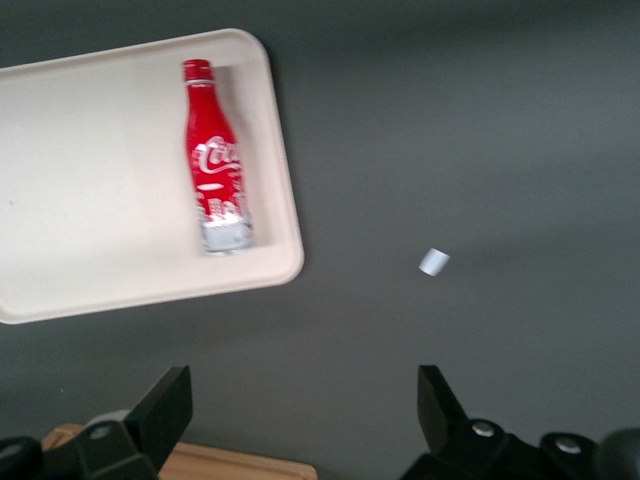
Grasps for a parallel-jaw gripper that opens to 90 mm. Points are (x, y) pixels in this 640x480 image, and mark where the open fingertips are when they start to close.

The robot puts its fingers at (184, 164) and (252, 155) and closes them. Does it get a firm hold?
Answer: Yes

